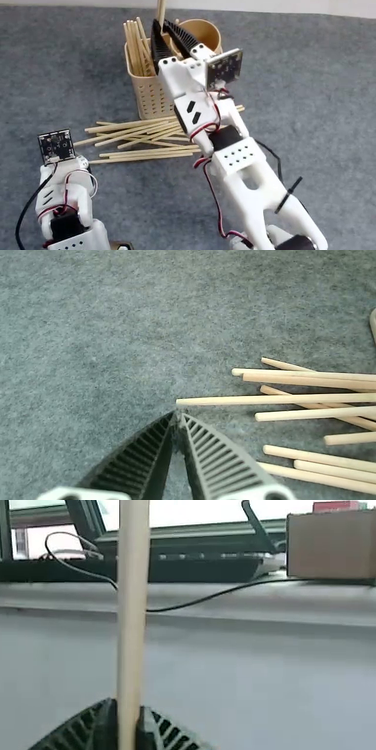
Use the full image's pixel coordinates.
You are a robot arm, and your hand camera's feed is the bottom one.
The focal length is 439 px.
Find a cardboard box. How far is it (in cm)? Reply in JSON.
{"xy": [372, 542], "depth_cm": 30.6}
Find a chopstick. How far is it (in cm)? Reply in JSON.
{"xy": [132, 571], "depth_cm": 11.3}
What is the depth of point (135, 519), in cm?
10.9
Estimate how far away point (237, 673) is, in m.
0.415
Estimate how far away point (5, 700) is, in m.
0.585
